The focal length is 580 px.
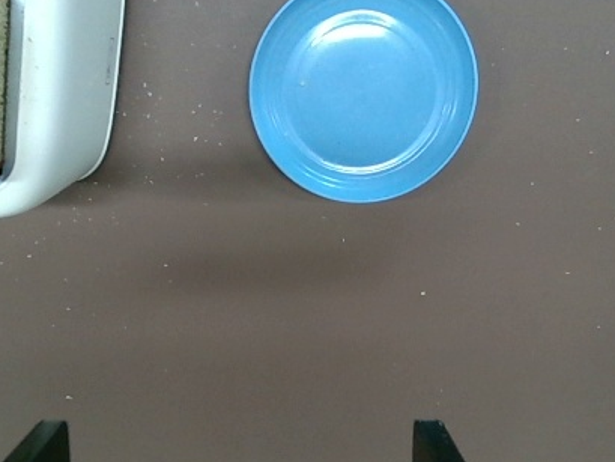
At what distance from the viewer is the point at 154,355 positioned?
23.37 inches

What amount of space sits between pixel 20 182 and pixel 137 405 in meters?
0.322

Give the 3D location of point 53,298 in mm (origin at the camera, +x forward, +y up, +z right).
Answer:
(567, -67, -252)

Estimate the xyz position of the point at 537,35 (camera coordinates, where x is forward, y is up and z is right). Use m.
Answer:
(0.526, 0.176, 0.206)

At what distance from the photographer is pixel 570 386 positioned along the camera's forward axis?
0.639 metres

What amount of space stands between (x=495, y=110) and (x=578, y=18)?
106 millimetres

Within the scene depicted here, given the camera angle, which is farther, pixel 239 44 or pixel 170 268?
pixel 170 268

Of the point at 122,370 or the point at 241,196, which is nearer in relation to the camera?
the point at 241,196

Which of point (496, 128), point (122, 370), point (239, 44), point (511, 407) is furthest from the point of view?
point (511, 407)

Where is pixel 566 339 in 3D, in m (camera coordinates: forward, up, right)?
(0.622, -0.113, 0.269)

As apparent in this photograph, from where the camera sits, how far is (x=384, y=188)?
538mm

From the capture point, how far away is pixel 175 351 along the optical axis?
1.947ft

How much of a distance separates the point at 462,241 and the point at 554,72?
177mm

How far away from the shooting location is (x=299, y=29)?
19.54 inches

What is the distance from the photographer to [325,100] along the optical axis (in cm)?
52.2

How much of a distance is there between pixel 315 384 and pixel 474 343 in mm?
171

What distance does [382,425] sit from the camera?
0.637 meters

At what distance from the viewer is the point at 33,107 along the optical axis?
35.6 centimetres

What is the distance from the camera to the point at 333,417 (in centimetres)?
63.0

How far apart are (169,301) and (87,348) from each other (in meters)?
0.099

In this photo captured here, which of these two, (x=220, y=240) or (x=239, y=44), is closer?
(x=239, y=44)

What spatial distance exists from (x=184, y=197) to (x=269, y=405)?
240mm

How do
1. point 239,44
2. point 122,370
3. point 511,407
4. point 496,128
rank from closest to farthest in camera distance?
1. point 239,44
2. point 496,128
3. point 122,370
4. point 511,407
